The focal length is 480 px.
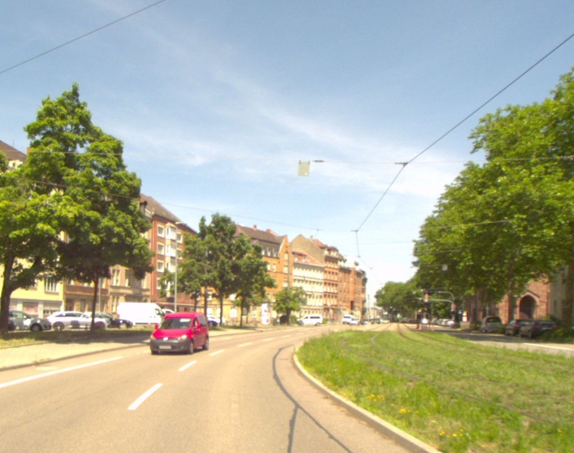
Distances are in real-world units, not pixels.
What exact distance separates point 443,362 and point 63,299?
140ft

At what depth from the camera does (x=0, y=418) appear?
6.48 m

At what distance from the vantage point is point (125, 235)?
2243 cm

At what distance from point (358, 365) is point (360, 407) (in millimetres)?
6050

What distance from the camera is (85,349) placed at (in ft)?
64.1

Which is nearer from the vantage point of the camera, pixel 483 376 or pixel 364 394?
pixel 364 394

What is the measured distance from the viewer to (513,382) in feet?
39.0

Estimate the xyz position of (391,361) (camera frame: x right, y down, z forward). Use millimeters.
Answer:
(3133, 4336, 16044)

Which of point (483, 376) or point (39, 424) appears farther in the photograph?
point (483, 376)

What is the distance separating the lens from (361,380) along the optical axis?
11.1 meters

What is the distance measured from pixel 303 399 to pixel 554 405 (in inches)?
168

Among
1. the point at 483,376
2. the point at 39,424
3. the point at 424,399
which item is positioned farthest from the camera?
the point at 483,376

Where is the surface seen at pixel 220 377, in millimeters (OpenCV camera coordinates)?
(-1778, 3913, 12119)

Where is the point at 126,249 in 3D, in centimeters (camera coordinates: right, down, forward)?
(-806, 97, 2284)

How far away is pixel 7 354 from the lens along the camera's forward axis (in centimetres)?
1549

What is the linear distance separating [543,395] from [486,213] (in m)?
25.1

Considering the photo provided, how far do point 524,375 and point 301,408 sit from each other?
7.31m

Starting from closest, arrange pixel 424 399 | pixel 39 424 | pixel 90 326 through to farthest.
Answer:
pixel 39 424 → pixel 424 399 → pixel 90 326

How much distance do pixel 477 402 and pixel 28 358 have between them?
44.8ft

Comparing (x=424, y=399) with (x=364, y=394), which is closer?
(x=424, y=399)

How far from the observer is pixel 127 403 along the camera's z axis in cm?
823

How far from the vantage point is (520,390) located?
1063 cm

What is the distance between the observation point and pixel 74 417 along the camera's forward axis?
269 inches
